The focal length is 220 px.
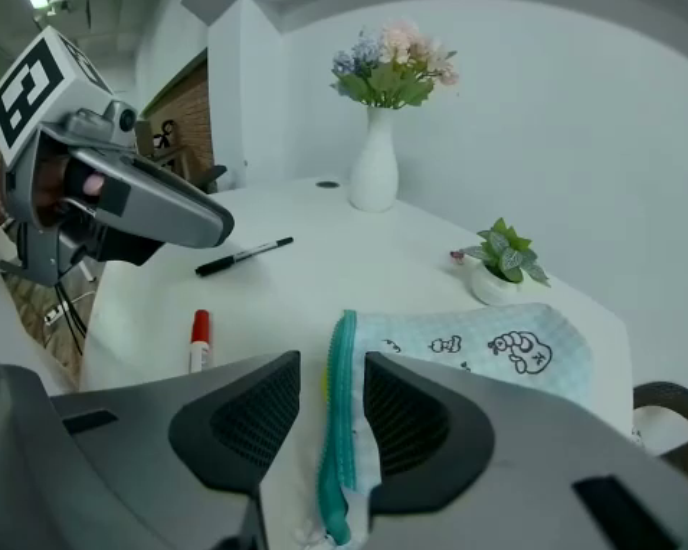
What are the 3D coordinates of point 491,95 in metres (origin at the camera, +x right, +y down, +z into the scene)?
(0.358, -0.405, 0.356)

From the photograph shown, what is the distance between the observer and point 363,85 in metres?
0.275

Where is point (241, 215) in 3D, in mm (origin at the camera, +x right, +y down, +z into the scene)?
(-197, -111, 378)

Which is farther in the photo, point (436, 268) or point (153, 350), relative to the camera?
point (436, 268)

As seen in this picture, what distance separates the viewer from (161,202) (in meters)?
0.091

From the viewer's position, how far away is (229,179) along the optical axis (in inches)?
35.99

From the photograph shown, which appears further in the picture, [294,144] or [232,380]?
[294,144]

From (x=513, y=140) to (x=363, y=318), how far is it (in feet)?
1.807

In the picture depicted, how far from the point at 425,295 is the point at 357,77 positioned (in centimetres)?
33.9

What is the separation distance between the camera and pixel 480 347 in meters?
0.142

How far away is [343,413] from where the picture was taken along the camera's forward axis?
0.408 feet

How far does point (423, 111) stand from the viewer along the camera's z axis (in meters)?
0.469

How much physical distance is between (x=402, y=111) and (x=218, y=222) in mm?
623

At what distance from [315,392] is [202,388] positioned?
109mm

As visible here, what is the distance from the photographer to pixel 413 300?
245 mm

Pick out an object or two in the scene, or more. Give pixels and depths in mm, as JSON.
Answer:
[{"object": "pencil pouch", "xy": [511, 354], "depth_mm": 129}]

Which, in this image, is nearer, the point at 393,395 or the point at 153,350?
the point at 393,395

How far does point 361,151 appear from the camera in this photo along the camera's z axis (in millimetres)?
379
